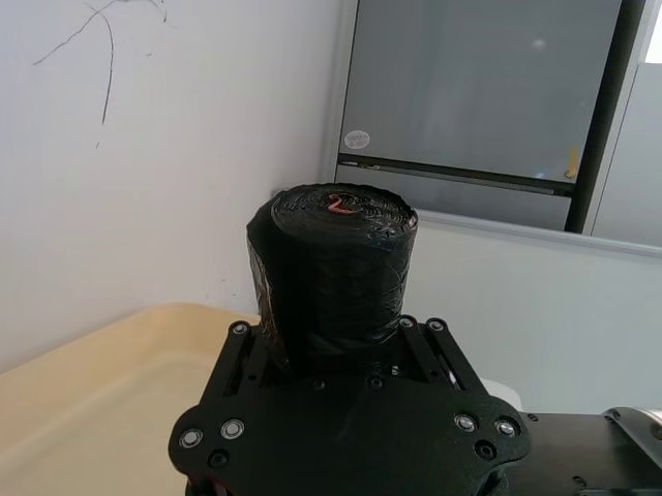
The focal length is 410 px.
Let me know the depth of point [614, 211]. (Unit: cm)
About 96.0 cm
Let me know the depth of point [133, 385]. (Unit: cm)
About 47.8 cm
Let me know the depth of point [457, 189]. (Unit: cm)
About 104.1 cm
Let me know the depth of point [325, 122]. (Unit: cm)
About 103.6 cm
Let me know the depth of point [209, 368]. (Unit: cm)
About 54.5 cm
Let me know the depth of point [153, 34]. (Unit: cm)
About 47.1 cm
